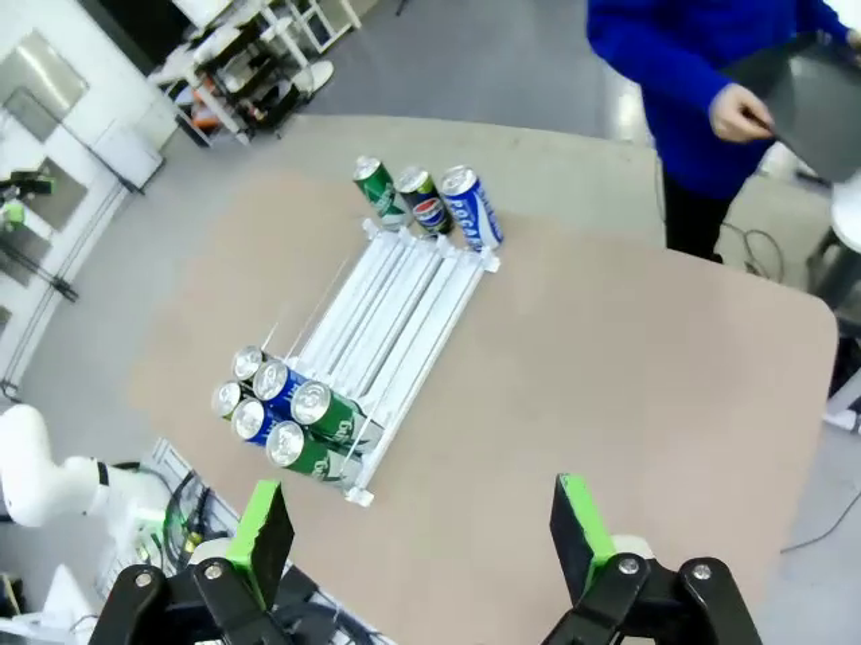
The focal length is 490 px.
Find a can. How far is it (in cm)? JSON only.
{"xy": [462, 188], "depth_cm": 60.2}
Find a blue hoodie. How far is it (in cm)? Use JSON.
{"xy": [670, 46], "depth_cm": 52.0}
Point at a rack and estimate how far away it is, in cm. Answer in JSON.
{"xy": [374, 346], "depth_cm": 69.9}
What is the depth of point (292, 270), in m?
0.85
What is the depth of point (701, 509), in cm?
44.7
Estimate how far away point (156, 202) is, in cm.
308.2
